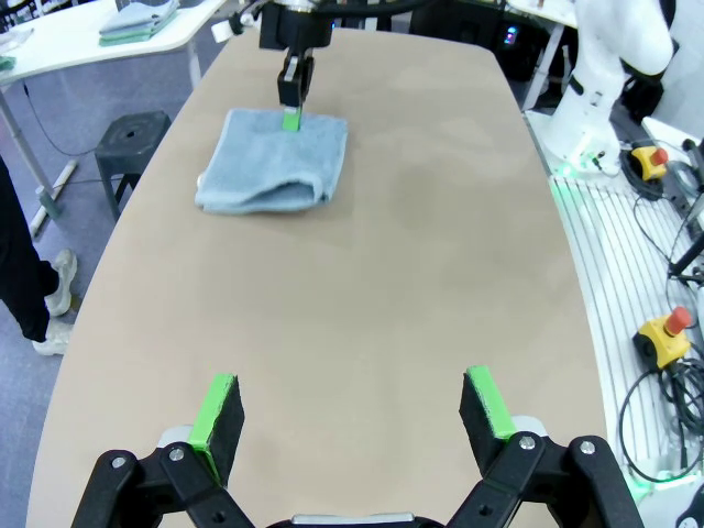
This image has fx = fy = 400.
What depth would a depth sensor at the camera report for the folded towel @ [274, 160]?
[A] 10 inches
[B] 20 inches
[B] 20 inches

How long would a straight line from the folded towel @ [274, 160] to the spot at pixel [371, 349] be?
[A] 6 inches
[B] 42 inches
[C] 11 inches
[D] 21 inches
[C] 11 inches

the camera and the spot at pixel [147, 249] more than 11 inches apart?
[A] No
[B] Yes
[B] Yes

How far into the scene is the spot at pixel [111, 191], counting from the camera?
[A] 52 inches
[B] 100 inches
[A] 52 inches

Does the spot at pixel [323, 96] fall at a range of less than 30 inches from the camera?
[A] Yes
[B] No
[A] Yes

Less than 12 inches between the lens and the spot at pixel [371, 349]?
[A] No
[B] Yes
[A] No

